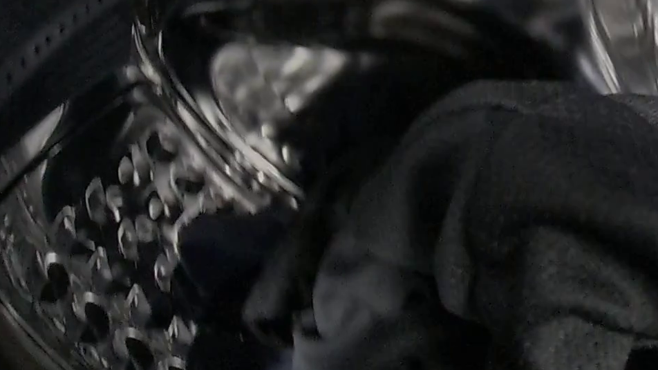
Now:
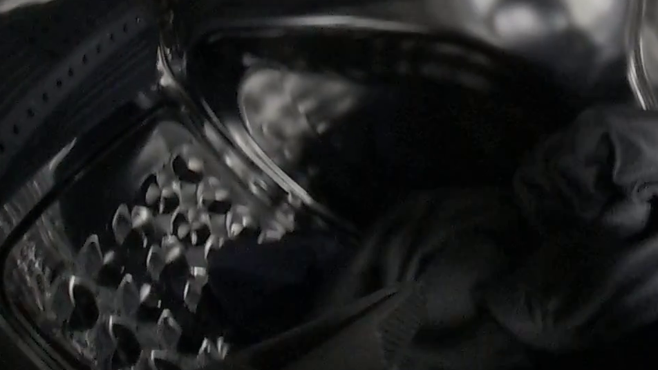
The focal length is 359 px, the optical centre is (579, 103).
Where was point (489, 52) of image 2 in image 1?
[450, 5]
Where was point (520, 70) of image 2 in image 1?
[482, 22]
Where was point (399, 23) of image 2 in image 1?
out of view
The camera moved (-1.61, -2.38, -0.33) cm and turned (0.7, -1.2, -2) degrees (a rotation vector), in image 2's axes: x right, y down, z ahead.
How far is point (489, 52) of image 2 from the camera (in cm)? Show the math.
In image 1: (450, 5)
Lens distortion: too large to triangulate
Depth ≈ 17.5 cm
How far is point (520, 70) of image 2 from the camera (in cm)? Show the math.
In image 1: (482, 22)
Lens distortion: small
With the camera's turn undone = (482, 22) rotated by (-0.7, 1.2, 2) degrees = (493, 24)
Disparity in y = 24 − 70 = -46 px
Pixels from centre = 24 − 103 = -79 px
Depth = (focal length × move down − pixels from centre × move ahead) ÷ disparity = (359 × (-2.38) − (-79) × (-0.33)) ÷ (-46) = (-854.42 − 26.07) ÷ (-46) = -880.49 ÷ (-46) = 19.1 cm
